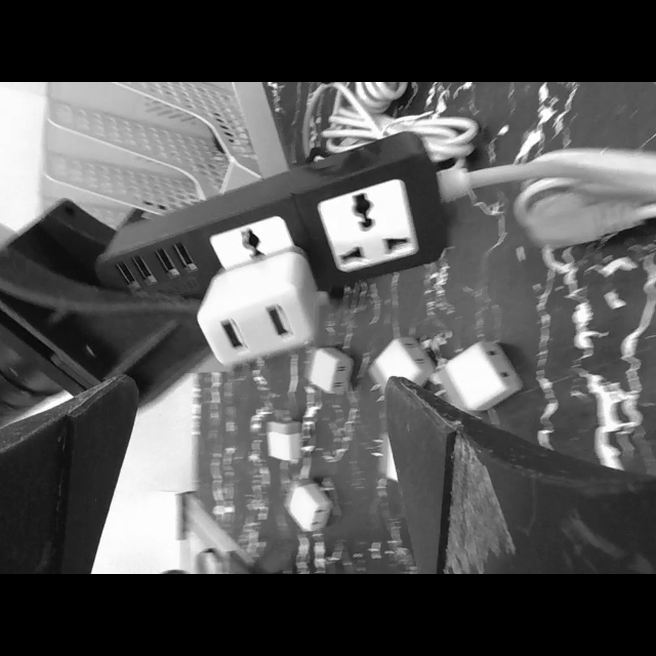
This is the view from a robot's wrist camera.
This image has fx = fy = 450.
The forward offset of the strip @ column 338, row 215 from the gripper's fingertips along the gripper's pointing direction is 0.071 metres.
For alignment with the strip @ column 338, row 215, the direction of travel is right.
